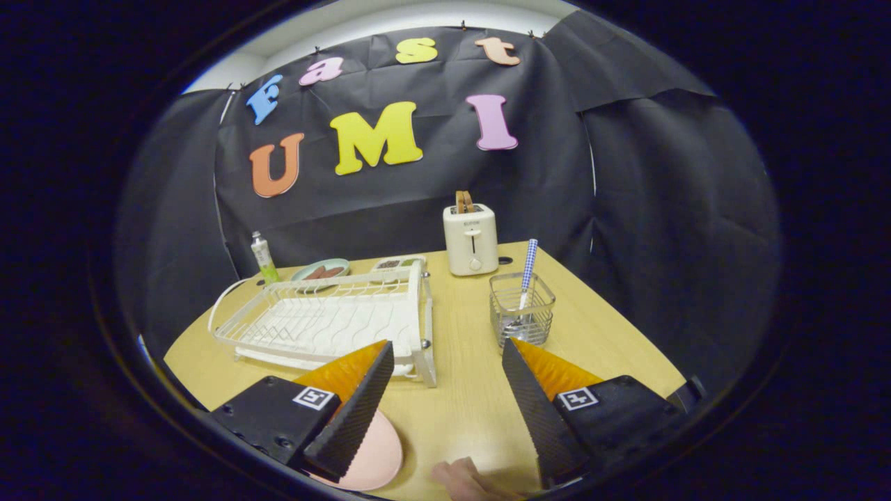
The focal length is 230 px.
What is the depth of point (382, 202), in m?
0.788
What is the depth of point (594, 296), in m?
0.383
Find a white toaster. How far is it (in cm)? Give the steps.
Position in the image: (471, 237)
Edges: (445, 242), (496, 237)
Apparent span = sqrt((496 - 445)**2 + (242 - 237)**2) = 51 px
True span ~ 11.8 cm
Depth = focal length * true span / apparent span = 230 * 11.8 / 51 = 53.2 cm
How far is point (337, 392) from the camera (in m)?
0.074
